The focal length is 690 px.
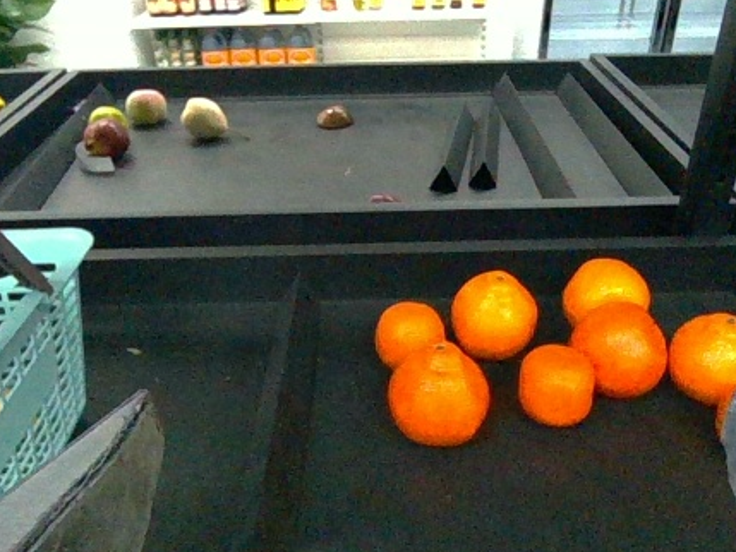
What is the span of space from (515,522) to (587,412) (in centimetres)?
13.9

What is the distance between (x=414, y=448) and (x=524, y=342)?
0.174m

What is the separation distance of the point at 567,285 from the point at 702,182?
22.2 cm

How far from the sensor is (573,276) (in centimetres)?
79.4

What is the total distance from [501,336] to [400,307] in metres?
0.114

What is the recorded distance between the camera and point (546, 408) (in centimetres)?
64.9

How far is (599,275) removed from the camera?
760mm

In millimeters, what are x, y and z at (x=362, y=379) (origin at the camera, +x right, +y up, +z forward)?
(-6, -111, 736)

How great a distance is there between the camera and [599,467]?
2.056 ft

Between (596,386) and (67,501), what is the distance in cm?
67.2

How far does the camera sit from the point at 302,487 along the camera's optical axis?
0.624 m

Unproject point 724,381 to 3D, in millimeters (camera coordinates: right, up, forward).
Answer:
(340, -100, 648)

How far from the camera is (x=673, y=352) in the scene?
0.697 m

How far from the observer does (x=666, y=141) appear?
3.452 feet

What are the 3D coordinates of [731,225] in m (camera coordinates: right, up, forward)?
(0.475, 0.066, 0.883)

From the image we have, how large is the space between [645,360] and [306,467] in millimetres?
341

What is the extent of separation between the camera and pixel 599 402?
2.266 feet

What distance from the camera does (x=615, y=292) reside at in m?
0.741
